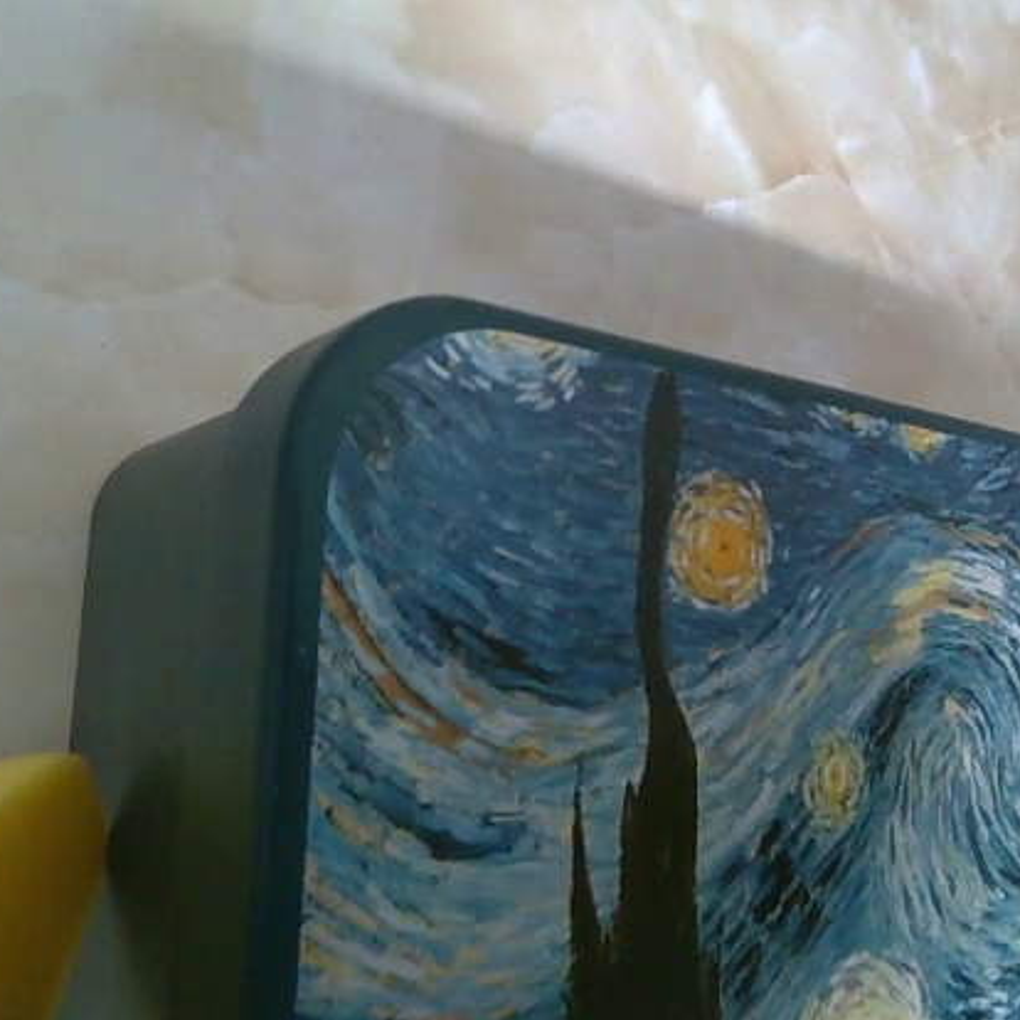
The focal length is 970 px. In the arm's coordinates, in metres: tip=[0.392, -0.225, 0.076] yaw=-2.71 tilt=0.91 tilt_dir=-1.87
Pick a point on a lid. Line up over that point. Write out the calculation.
Lid: pixel (792, 676)
Going straight down, the gripper lands at: (585, 812)
Gap right in the picture ≈ 0.013 m
Gap up in the picture ≈ 0.013 m
Picture right, in the arm's axes = (cos(yaw), sin(yaw)) = (cos(-2.71), sin(-2.71)) = (-0.908, -0.418)
Picture up, in the arm's axes = (-sin(yaw), cos(yaw)) = (0.418, -0.908)
Move = gap right × picture right + gap up × picture up = 0.013 × (-0.908, -0.418) + 0.013 × (0.418, -0.908) = (-0.006, -0.017) m
Target = tip + move = (0.392, -0.225) + (-0.006, -0.017) = (0.386, -0.242) m
Length of the move = √((-0.006)² + (-0.017)²) = 0.018 m
Lined up before moving (within 0.02 m)? 0.018 < 0.02, so yes
